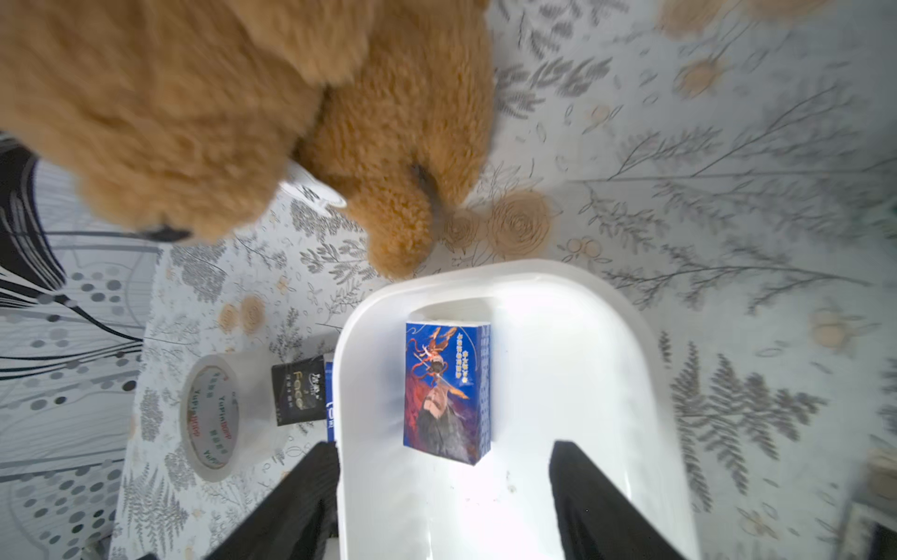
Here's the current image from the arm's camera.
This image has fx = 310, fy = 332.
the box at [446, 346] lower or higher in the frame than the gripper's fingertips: higher
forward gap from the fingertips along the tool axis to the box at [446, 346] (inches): 3.5
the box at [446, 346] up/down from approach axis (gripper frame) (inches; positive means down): 1.1
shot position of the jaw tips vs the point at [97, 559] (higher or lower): higher
